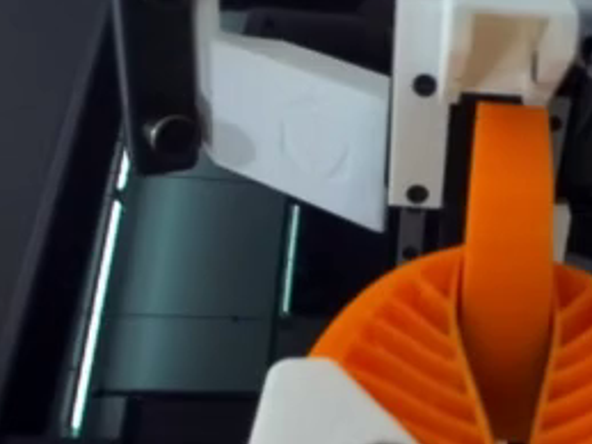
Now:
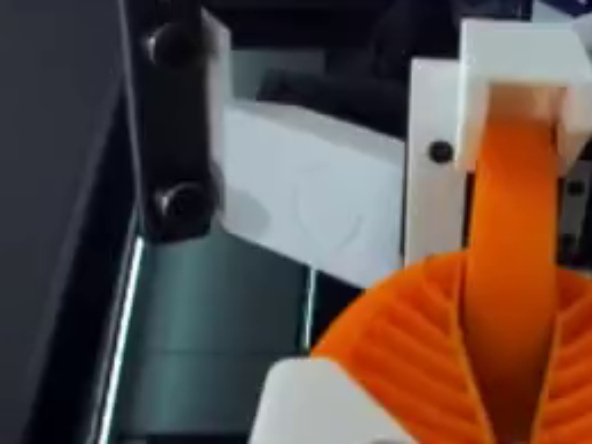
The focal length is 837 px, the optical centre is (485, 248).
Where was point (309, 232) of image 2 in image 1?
[295, 163]
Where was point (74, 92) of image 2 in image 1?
[49, 48]
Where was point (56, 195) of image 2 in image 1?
[31, 152]
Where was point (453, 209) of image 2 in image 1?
[436, 140]
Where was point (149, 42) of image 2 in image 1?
out of view
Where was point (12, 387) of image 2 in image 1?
out of view
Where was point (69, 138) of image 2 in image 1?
[45, 94]
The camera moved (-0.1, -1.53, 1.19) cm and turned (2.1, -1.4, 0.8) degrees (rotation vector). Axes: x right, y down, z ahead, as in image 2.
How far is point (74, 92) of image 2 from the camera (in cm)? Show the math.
In image 1: (49, 48)
Lens distortion: small
Without the rotation = (49, 48) rotated by (-2.1, 1.4, -0.8) degrees = (75, 88)
Shift in y = 88 - 92 = -4 px, too small to triangulate
Depth ≈ 241.5 cm
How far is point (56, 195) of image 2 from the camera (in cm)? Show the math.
In image 1: (31, 152)
Lens distortion: small
Without the rotation = (31, 152) rotated by (-2.1, 1.4, -0.8) degrees = (58, 190)
Shift in y = 190 - 195 = -5 px, too small to triangulate
Depth ≈ 229.5 cm
